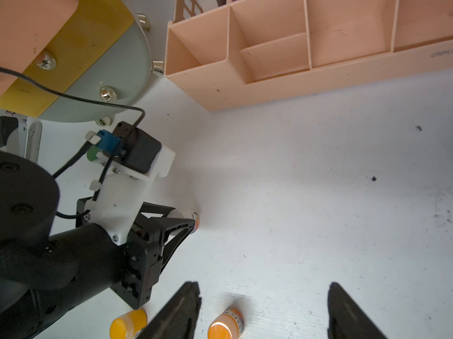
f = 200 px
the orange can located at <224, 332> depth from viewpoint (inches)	9.0
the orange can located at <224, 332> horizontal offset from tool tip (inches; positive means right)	-1.5
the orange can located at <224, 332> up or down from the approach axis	down
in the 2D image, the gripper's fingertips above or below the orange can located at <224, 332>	above
